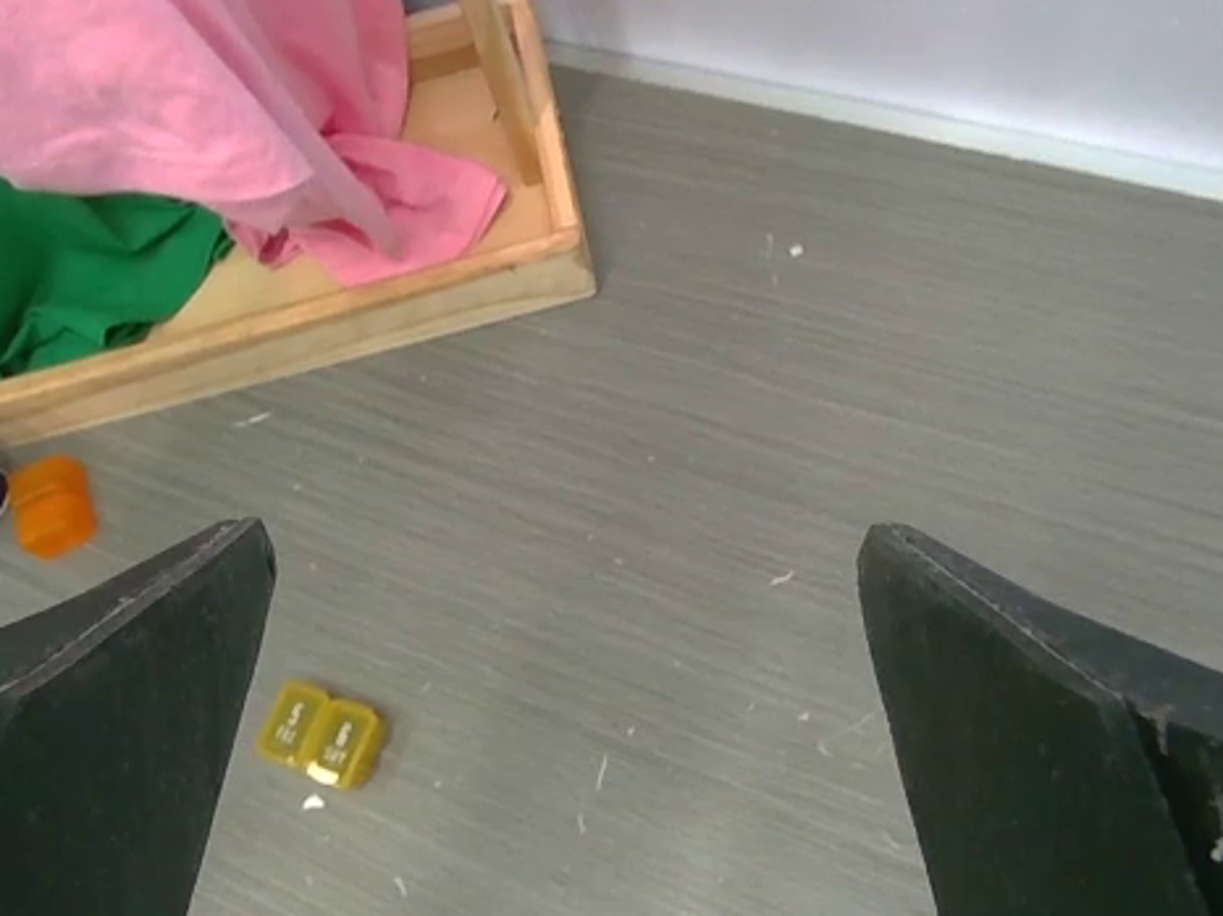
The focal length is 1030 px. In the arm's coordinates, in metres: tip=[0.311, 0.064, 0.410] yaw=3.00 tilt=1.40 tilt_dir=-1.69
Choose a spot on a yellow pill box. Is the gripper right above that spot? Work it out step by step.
Yellow pill box: at (331, 736)
Spot straight below the gripper: (703, 865)
Offset right in the picture ~ -0.184 m
Offset up in the picture ~ 0.063 m
Picture right, in the arm's axes = (cos(yaw), sin(yaw)) = (cos(3.00), sin(3.00)) = (-0.990, 0.141)
Picture up, in the arm's axes = (-sin(yaw), cos(yaw)) = (-0.141, -0.990)
Move = offset right * picture right + offset up * picture up = -0.184 * (-0.990, 0.141) + 0.063 * (-0.141, -0.990) = (0.173, -0.088) m
New position = tip + move = (0.311, 0.064) + (0.173, -0.088) = (0.484, -0.024) m
Length of the move = sqrt(0.173**2 + (-0.088)**2) = 0.194 m
Lined up (within 0.02 m)? 0.194 >= 0.02, so no
